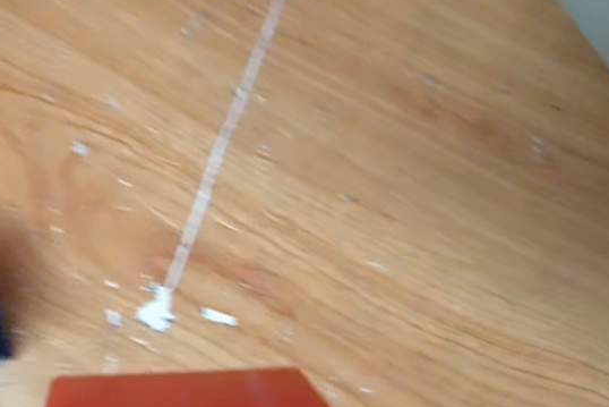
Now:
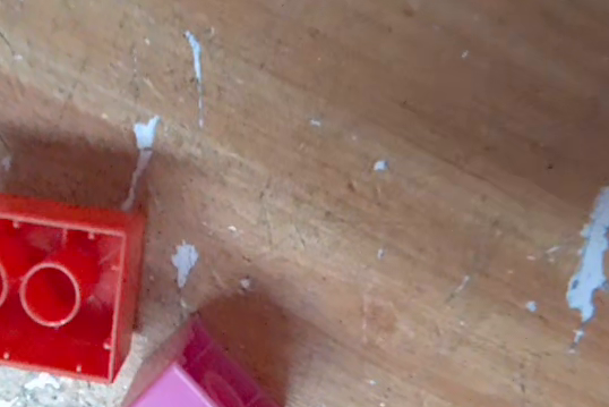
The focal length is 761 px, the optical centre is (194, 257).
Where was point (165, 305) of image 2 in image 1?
out of view
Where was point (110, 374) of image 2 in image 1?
out of view
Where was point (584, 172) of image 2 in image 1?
out of view
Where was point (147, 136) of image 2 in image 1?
out of view
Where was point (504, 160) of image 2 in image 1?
out of view
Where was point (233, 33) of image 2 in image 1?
out of view
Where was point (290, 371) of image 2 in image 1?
out of view
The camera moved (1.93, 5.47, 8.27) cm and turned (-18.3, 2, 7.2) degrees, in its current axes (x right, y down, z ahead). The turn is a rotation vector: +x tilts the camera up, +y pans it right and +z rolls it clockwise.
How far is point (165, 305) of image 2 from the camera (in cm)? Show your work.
Match in image 1: out of view, so can't triangulate
Depth ≈ 18.3 cm
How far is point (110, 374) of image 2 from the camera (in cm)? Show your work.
Match in image 1: out of view, so can't triangulate
Depth ≈ 16.2 cm
